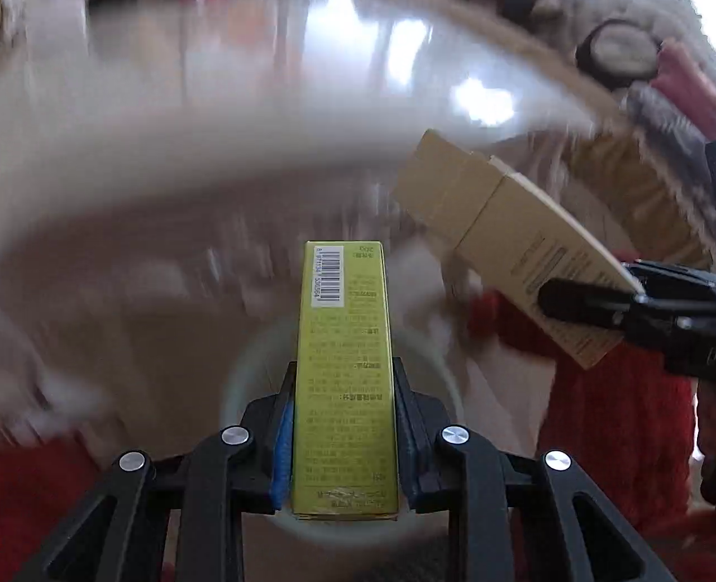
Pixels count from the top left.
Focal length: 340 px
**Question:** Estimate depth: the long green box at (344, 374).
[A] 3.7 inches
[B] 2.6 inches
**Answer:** A

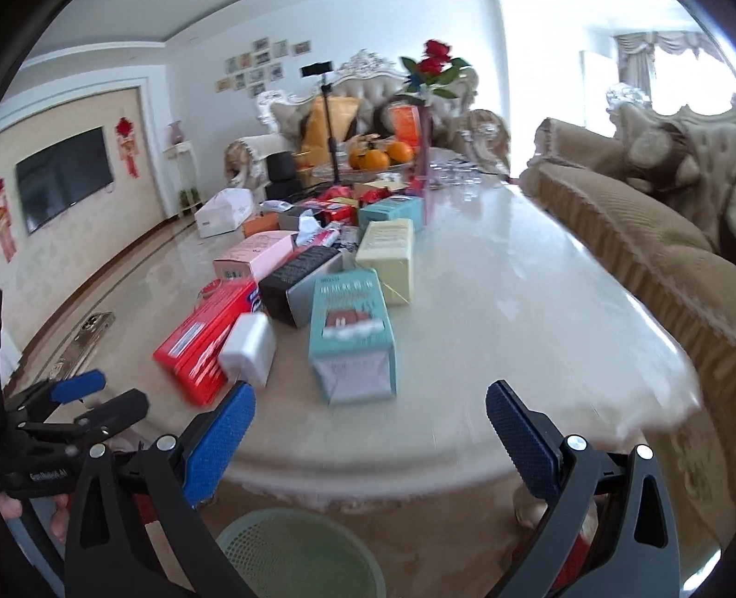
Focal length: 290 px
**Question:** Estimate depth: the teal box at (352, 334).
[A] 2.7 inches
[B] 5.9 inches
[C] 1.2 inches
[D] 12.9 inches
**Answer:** B

